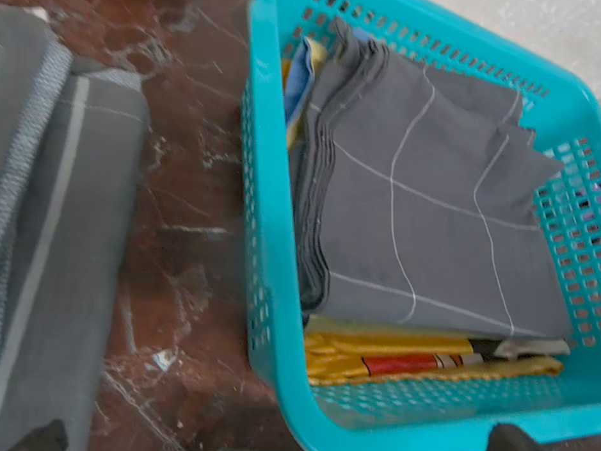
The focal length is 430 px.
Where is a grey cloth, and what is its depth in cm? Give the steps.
Location: (422, 247)
Edge pixels: (426, 326), (453, 73)
Size in pixels = sqrt((453 - 426)**2 + (326 - 73)**2) = 254 px
Physical size ~ 17.4 cm
Distance = focal length * physical size / size in pixels = 430 * 17.4 / 254 = 29.5 cm
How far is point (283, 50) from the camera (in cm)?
29.4
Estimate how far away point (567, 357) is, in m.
0.36
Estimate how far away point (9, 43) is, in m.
0.23
